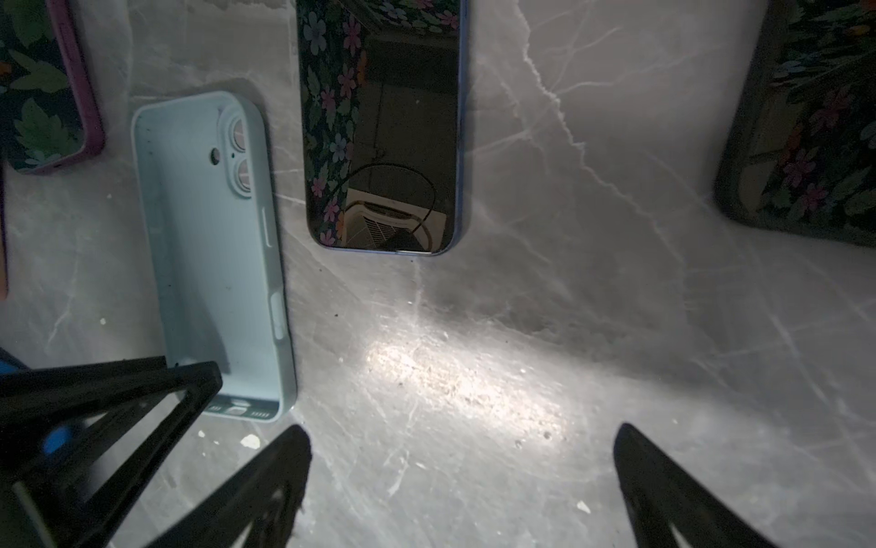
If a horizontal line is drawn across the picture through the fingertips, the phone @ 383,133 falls above it.
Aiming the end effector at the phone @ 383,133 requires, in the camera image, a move up.
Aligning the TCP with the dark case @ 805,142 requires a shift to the right.
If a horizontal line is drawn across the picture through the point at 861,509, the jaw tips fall above it.
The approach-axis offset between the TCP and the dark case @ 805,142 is 0.04 m.
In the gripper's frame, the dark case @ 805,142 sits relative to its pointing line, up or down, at 0.08 m up.
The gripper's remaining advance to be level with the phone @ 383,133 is 0.08 m.
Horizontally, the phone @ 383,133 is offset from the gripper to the left.
